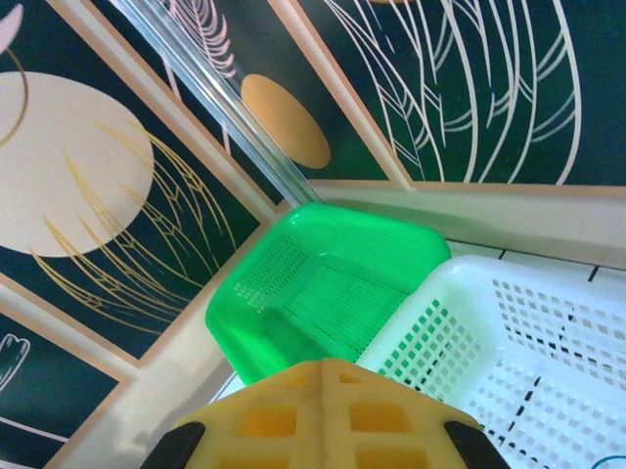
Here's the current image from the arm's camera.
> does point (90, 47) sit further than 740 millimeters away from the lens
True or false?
false
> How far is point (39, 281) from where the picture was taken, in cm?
54.5
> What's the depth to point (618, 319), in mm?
263
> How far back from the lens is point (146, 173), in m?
0.599
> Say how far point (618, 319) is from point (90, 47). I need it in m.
0.672
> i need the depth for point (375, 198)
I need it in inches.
23.3
